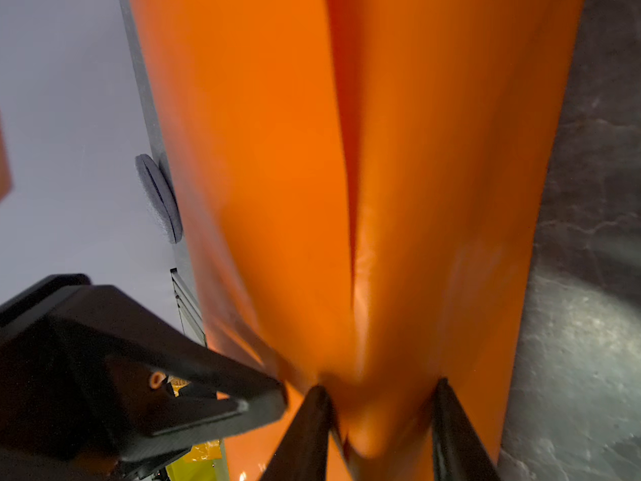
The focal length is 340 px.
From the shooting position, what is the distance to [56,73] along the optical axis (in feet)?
1.86

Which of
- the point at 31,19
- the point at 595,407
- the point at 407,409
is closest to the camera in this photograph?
the point at 407,409

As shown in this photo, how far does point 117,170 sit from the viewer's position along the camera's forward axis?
64.4 centimetres

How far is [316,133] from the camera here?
0.197ft

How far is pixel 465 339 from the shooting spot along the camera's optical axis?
9.3cm

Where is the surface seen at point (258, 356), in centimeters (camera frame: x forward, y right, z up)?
(13.2, -2.1, -3.8)

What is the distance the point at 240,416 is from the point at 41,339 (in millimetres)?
66

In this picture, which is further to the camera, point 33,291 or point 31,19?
point 31,19

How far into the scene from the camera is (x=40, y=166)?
0.60 metres

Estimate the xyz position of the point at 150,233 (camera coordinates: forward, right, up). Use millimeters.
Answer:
(709, -310, 16)

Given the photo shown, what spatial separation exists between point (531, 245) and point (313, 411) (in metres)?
0.08

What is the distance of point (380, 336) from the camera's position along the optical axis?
75 millimetres

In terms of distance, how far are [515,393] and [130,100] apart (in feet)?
2.23

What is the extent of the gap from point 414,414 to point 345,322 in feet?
0.10

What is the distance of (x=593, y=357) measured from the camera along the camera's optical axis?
10.0cm

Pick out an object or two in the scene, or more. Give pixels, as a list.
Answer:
- paper [413,129]

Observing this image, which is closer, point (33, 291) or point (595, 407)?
point (595, 407)

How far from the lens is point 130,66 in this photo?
0.60m
